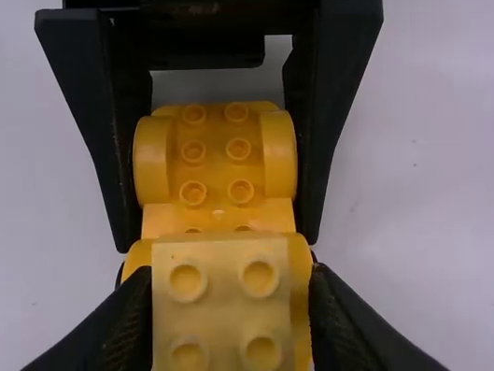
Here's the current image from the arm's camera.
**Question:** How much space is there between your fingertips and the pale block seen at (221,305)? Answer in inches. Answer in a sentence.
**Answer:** The Euclidean distance from the gripper fingertips to the pale block seen at (221,305) is 0.5 inches.

